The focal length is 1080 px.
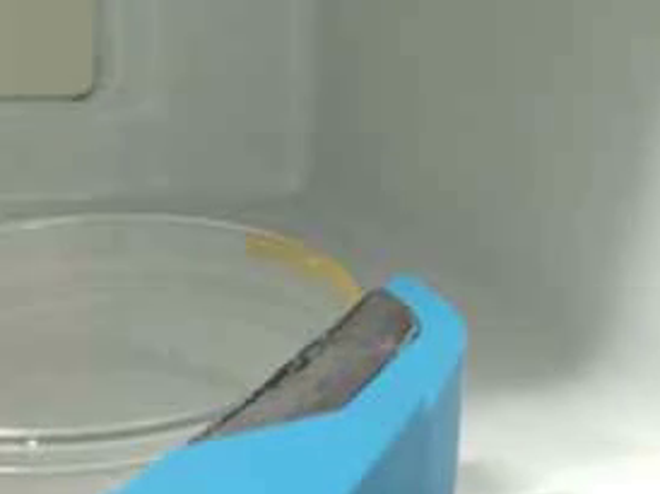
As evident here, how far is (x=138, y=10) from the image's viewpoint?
36.5cm

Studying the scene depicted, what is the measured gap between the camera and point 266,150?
39.4cm

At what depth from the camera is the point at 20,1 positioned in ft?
1.15

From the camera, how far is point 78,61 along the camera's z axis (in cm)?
36.2

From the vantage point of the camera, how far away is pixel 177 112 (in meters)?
0.38
